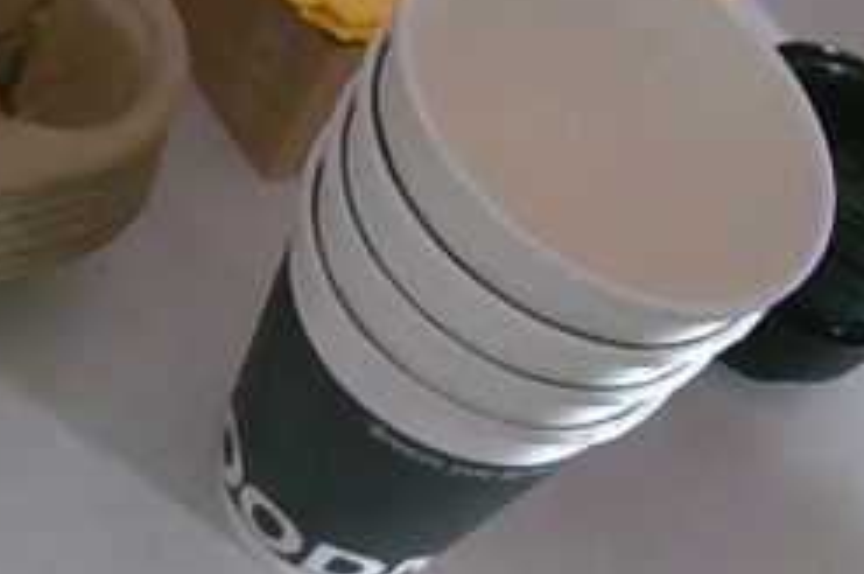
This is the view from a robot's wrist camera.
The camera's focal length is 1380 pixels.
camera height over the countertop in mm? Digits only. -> 306
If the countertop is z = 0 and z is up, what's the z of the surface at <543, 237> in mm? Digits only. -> 155
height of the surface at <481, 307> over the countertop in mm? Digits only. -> 138
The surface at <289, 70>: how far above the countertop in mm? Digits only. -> 39
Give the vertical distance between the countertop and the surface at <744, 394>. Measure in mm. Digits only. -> 0
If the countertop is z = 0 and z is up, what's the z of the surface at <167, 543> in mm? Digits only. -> 0
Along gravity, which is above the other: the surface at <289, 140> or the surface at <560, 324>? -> surface at <560, 324>
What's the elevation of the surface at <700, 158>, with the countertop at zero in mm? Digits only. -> 156
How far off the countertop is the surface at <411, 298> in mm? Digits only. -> 126
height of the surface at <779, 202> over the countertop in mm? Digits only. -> 157
